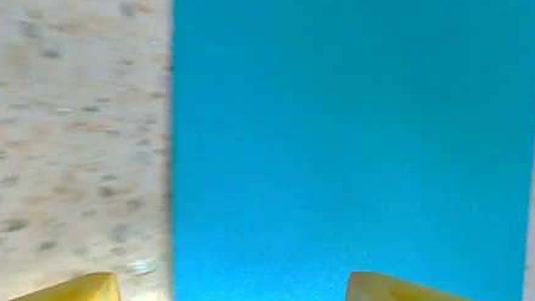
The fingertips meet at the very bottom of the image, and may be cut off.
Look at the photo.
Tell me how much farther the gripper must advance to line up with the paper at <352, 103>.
0.046m

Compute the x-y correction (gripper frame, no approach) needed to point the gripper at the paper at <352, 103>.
Right: 0.031m, up: 0.021m

